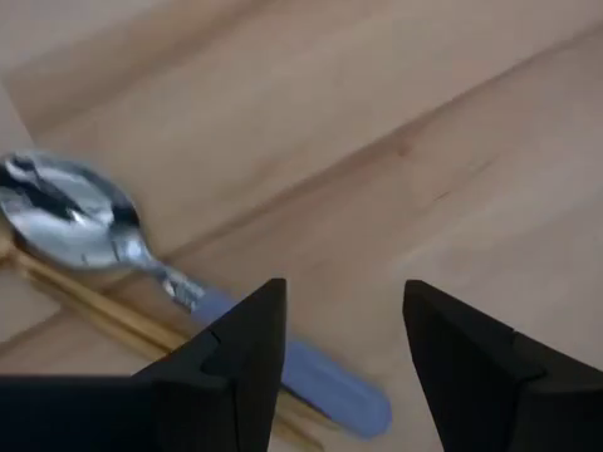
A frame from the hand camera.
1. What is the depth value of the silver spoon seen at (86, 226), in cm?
about 14.6 cm
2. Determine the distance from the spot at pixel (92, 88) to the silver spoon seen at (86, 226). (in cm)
about 5.6 cm
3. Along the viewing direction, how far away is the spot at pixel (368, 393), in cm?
about 15.8 cm
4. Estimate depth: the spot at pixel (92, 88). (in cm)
about 16.1 cm
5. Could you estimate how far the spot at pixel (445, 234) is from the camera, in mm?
about 168 mm
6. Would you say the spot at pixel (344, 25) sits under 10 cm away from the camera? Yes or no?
no
